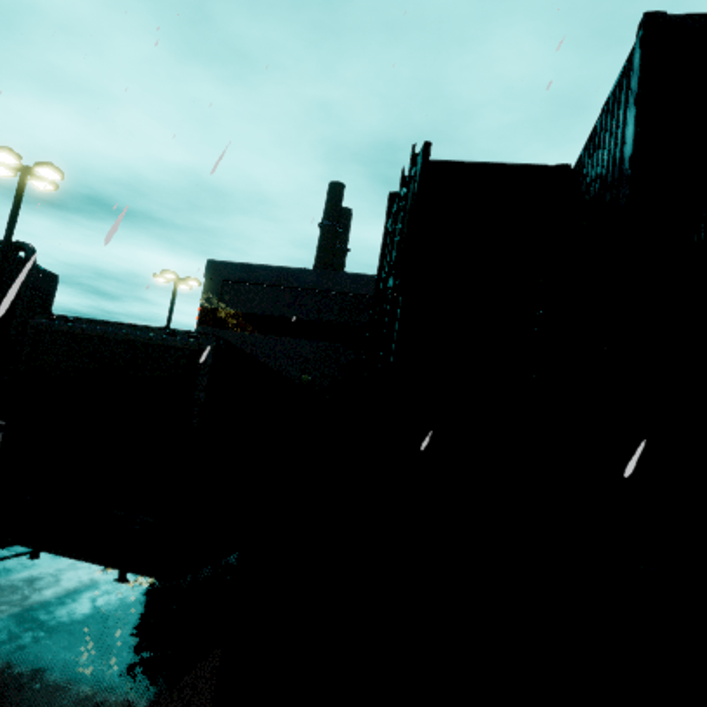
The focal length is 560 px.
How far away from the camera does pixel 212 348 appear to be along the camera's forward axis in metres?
6.50

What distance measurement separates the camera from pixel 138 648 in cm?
701

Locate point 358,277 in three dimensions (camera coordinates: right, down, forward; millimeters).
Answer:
(-45, -3651, 26457)

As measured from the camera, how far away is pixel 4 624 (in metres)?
6.91

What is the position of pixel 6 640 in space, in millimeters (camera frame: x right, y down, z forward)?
(-4374, 3551, 6485)

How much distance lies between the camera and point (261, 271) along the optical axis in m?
27.1

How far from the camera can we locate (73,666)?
20.3 ft

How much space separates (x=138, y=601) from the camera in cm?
877

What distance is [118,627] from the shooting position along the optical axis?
7.56 m

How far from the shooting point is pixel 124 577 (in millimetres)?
9546

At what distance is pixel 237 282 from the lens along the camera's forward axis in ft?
89.8
